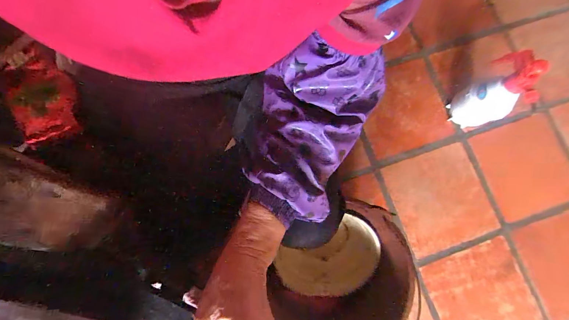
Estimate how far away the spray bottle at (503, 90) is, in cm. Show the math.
Edge pixels: (448, 113), (549, 65)
Actual span ≈ 30.6 cm
Span in pixels = √((549 - 448)² + (113 - 65)²) = 112 px
Focal length ≈ 280 px
Depth = focal length × actual span / span in pixels = 280 × 30.6 / 112 = 76.5 cm
